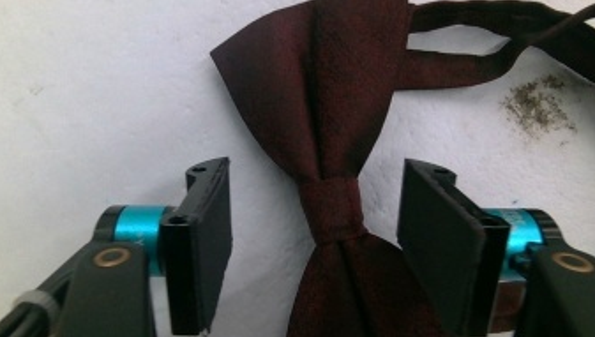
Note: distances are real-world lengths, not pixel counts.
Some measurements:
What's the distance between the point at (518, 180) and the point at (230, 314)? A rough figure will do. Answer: Roughly 10 cm.
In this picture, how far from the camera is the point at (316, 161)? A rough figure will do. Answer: 10 cm from the camera.
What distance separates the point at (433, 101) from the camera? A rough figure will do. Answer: Around 13 cm.
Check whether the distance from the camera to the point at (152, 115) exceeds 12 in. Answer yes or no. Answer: No.
